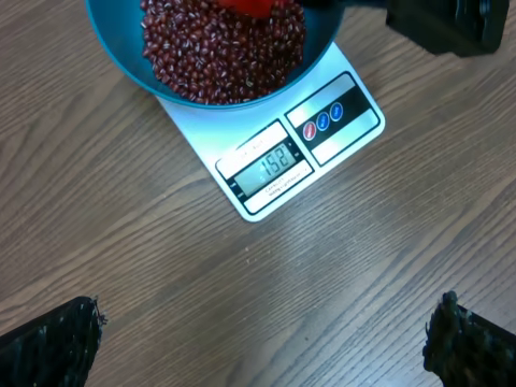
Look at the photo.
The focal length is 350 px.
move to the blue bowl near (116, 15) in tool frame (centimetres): left: 10.9, then up: 7.8, then forward: 20.6
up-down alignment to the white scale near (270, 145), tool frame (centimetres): down: 2.2
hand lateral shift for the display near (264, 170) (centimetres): left: 0.4
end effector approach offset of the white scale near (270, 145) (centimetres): 21.8
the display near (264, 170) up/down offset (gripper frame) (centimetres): down: 4.2
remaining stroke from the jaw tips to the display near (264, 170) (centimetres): 21.0
